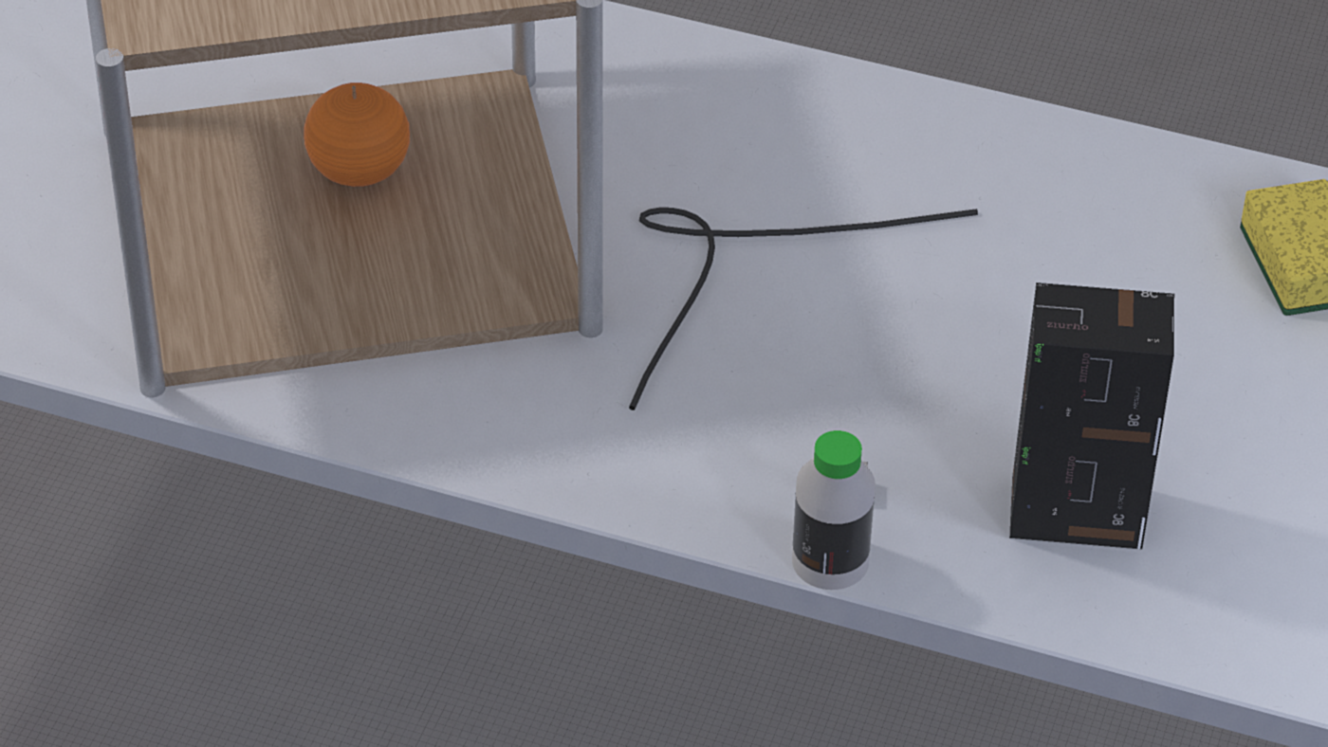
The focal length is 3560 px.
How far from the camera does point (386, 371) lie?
7.972ft

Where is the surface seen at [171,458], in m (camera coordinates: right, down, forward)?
(-0.478, 0.082, 3.451)

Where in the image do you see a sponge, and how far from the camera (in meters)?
(1291, 242), 2.477 meters

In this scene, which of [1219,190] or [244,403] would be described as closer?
[244,403]

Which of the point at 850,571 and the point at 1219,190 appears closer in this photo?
the point at 850,571

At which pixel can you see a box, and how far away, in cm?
[1091,414], 223.9 cm

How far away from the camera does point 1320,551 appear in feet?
7.631

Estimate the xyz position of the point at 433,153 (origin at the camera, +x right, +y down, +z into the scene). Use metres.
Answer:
(-0.166, -0.159, 2.565)

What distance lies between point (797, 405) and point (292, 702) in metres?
0.974

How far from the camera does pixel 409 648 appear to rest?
328.8 cm

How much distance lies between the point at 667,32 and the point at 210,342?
46.5cm

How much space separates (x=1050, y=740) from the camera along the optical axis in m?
3.222

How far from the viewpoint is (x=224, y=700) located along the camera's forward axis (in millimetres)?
3243

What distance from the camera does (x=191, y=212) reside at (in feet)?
8.263

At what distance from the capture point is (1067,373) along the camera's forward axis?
2.215m

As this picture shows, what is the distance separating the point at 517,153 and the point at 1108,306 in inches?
20.79

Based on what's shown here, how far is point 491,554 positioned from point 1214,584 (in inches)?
46.68

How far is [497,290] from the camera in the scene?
97.15 inches
